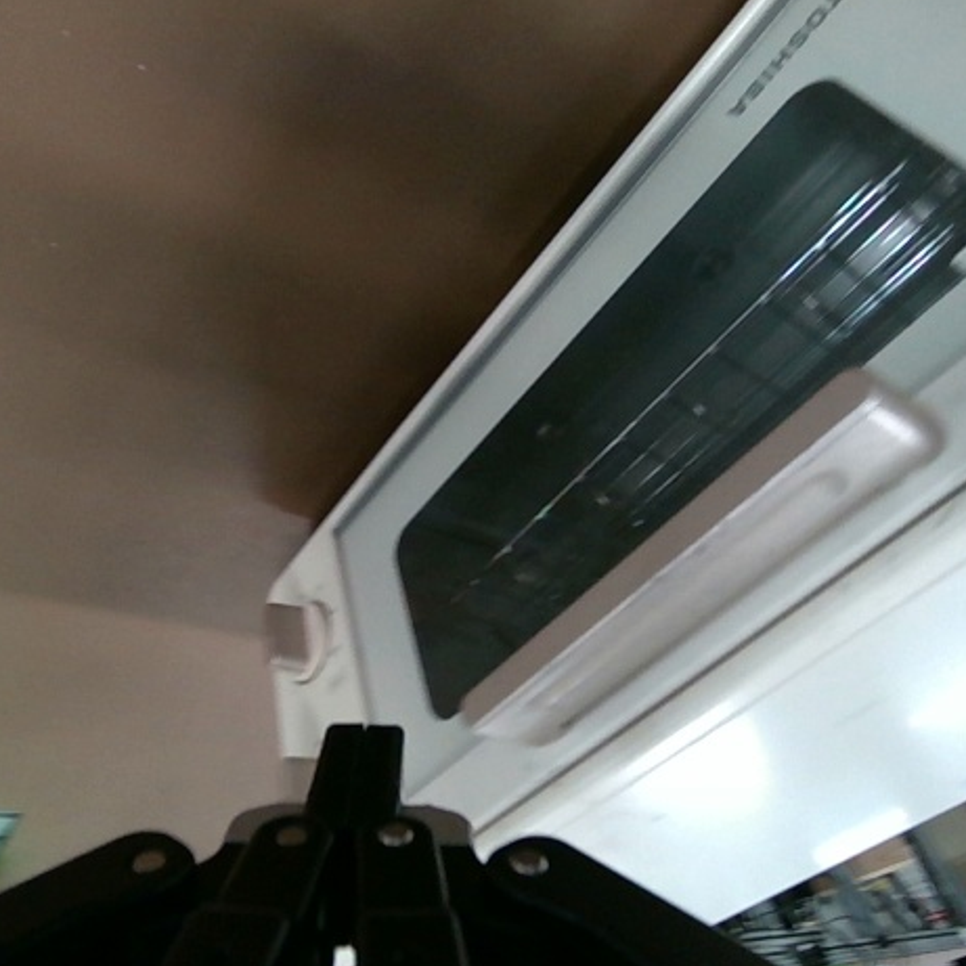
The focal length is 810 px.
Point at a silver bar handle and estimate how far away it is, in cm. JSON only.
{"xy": [709, 550], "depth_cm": 17.9}
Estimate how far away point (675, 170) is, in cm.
26.8
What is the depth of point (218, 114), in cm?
26.9
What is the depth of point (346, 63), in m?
0.27
